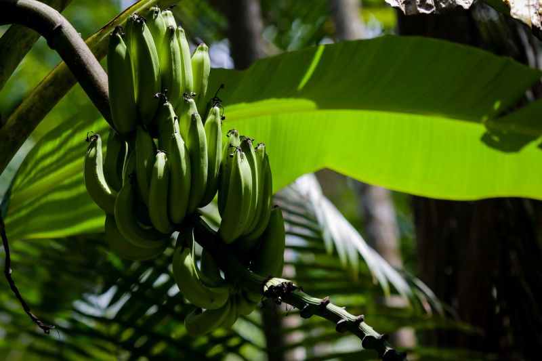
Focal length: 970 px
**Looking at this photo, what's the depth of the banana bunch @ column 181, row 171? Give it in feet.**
4.5 feet

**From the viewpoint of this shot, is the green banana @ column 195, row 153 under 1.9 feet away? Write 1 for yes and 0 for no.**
0

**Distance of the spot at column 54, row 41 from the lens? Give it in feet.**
4.6 feet

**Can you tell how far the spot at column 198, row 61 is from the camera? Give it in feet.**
5.0 feet

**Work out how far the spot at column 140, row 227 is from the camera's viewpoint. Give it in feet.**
4.6 feet

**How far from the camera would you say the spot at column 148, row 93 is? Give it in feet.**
4.7 feet

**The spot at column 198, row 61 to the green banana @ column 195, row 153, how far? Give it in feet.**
0.7 feet

